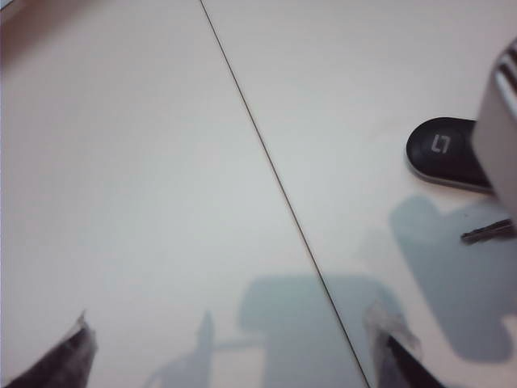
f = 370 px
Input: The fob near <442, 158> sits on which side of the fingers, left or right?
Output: right
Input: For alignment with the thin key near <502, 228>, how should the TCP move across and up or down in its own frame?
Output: right: 12.3 centimetres / down: 2.1 centimetres
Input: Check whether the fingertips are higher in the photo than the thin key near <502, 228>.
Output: no
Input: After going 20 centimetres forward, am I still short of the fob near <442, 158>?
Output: no
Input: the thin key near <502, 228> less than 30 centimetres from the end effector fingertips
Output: yes
